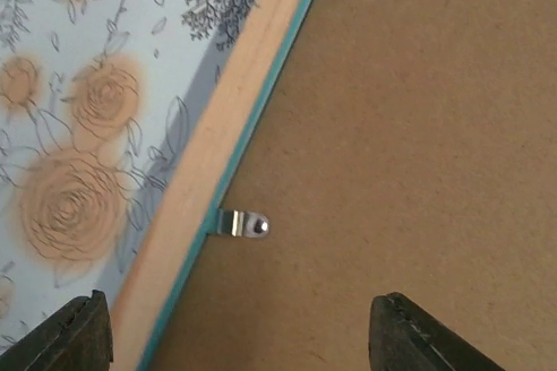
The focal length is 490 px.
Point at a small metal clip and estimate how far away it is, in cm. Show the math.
Position in the image: (238, 223)
Edge pixels: (215, 222), (269, 226)
Size in pixels = sqrt((269 - 215)^2 + (226 - 222)^2) = 54 px
Physical size: about 1.7 cm
Depth = focal length * physical size / size in pixels = 490 * 1.7 / 54 = 15.4 cm
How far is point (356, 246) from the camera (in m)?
0.147
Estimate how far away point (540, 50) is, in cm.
14.4
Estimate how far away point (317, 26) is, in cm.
16.1
